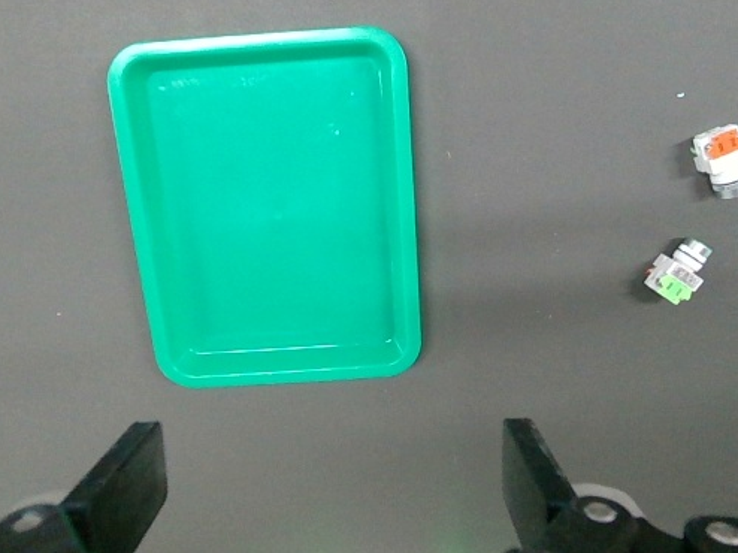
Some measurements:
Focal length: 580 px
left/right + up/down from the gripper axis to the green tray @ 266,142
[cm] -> Left: 8.9 centimeters / up: 11.9 centimeters.
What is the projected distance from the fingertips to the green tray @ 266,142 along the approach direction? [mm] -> 392 millimeters.
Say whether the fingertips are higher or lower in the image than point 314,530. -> Higher.
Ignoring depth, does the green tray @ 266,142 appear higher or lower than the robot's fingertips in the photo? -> Higher.
